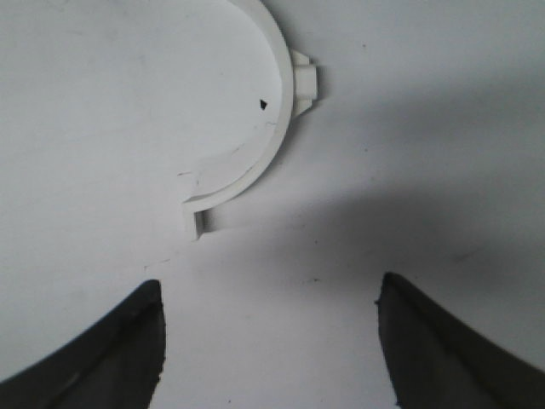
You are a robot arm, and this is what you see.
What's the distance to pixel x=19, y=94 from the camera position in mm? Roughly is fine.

232

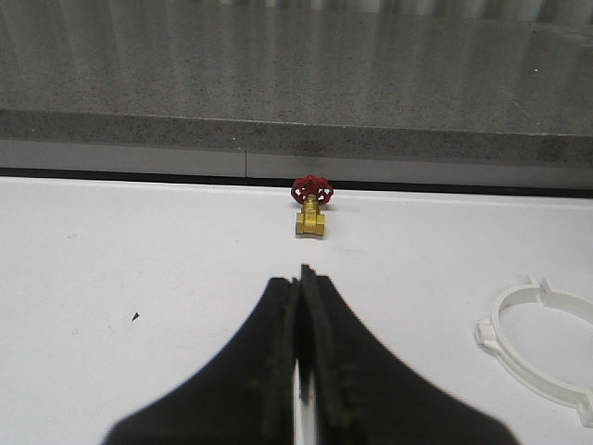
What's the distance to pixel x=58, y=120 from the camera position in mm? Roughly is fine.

559

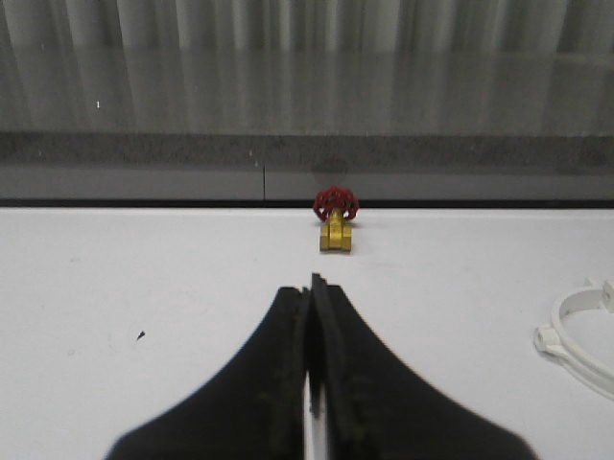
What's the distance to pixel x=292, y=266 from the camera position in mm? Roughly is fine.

474

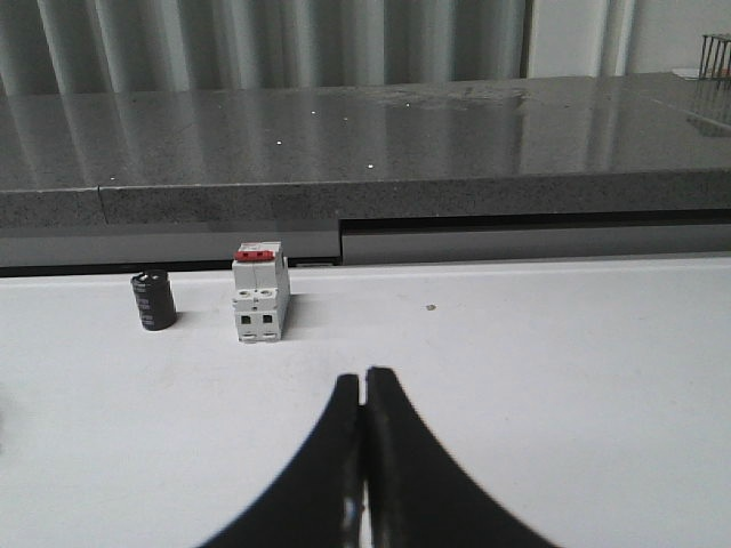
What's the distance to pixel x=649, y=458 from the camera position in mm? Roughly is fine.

344

